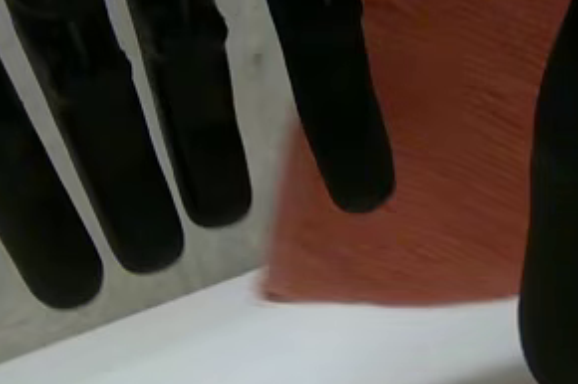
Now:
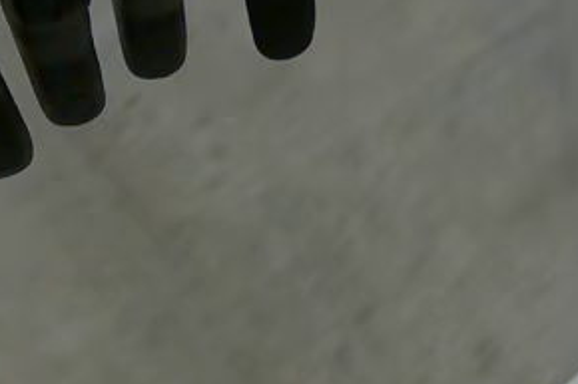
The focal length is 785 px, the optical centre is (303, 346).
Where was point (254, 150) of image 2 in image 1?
out of view
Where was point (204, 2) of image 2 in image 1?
out of view
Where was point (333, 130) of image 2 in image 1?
out of view
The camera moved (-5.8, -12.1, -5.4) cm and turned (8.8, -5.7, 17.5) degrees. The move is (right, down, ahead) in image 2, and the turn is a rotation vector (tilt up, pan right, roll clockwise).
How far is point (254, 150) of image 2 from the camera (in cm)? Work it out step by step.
Same point in image 1: out of view, so can't triangulate
Estimated depth ≈ 66.8 cm
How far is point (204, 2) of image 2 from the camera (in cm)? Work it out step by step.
Same point in image 1: out of view, so can't triangulate
Estimated depth ≈ 66.6 cm
